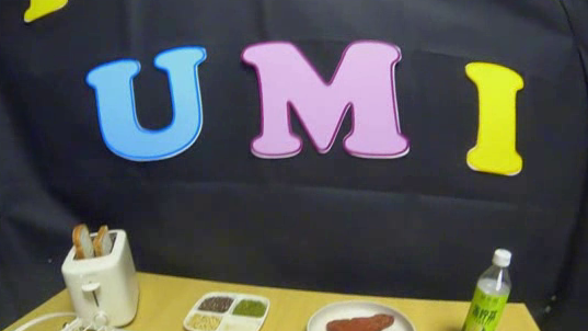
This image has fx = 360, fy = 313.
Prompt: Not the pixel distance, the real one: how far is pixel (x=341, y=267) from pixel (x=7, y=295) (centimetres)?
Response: about 99.8 cm

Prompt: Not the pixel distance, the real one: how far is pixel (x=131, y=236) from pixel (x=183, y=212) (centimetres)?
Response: about 17.3 cm

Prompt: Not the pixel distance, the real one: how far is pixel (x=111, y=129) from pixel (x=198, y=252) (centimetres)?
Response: about 41.7 cm

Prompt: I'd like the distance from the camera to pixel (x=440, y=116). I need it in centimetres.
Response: about 76.3 cm

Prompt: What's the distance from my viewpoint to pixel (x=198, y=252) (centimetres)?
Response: about 83.2 cm

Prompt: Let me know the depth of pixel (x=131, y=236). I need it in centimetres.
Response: about 84.1 cm

